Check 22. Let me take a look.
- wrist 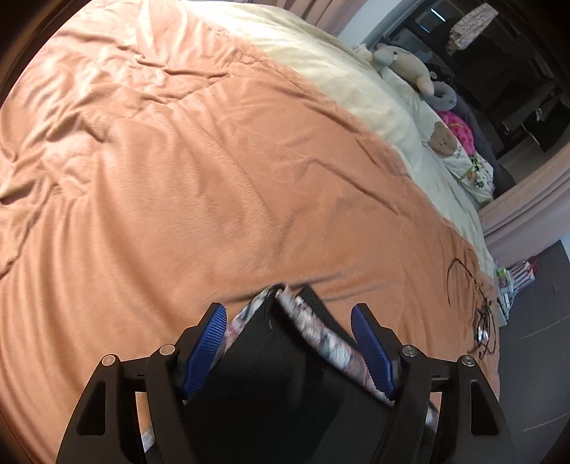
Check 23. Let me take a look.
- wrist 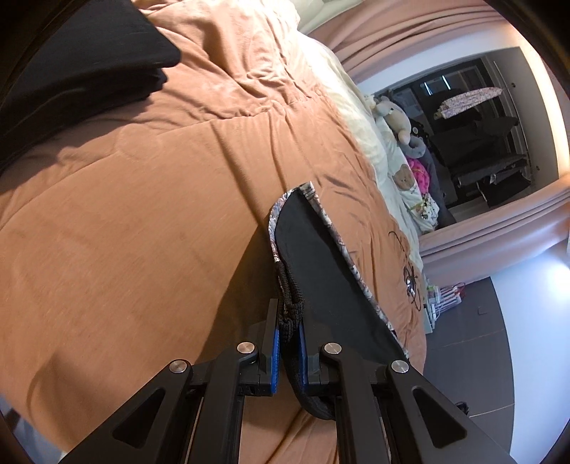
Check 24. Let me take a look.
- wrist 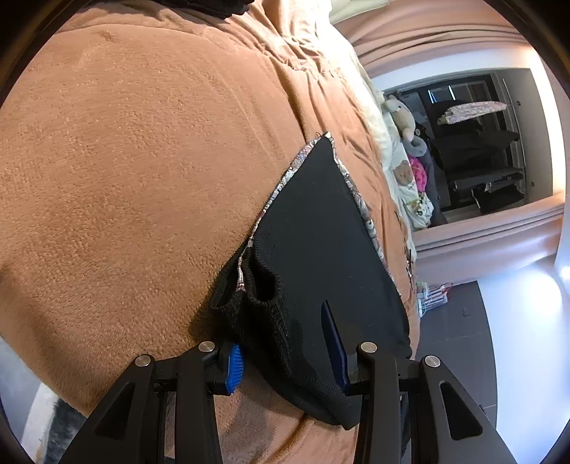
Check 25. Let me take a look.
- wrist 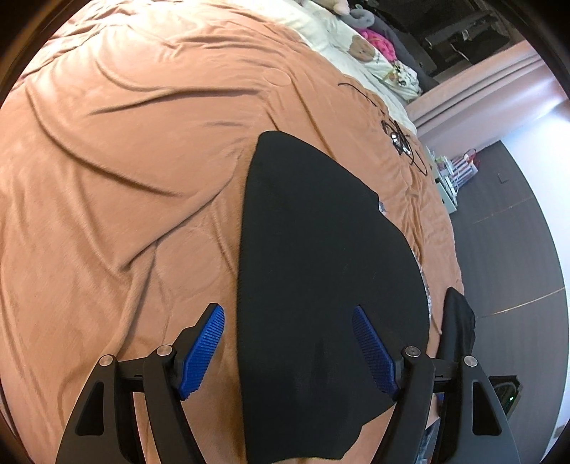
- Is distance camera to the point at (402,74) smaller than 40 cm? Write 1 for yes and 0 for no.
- 0
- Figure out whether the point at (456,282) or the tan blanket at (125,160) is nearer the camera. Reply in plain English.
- The tan blanket at (125,160), by the look of it.
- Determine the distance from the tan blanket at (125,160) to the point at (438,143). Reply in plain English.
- It comes to 178.2 cm.
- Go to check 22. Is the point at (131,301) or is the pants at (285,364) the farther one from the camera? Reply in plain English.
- Looks like the pants at (285,364).
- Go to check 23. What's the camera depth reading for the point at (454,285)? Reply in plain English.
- The camera is 157.5 cm from the point at (454,285).
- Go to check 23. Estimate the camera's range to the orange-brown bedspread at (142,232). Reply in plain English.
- 15.5 cm, roughly.
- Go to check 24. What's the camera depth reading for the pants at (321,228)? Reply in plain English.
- I'd say 22.0 cm.
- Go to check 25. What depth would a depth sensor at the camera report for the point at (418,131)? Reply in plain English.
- Approximately 118.4 cm.
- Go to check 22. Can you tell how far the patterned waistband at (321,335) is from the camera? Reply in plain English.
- Roughly 15.3 cm from the viewpoint.
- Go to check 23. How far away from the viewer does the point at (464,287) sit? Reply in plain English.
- It's roughly 159.1 cm from the lens.
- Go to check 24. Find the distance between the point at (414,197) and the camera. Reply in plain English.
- The camera is 154.6 cm from the point at (414,197).
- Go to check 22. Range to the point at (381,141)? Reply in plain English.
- Depth: 39.2 cm.
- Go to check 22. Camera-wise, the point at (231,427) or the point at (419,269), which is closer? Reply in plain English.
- That's the point at (231,427).
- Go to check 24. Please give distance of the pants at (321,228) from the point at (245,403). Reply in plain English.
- approx 17.1 cm
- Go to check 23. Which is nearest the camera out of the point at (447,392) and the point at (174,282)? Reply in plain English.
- The point at (174,282), it seems.
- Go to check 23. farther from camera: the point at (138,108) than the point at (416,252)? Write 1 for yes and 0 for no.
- 0
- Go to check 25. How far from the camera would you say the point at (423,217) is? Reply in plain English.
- Roughly 46.5 cm from the viewpoint.
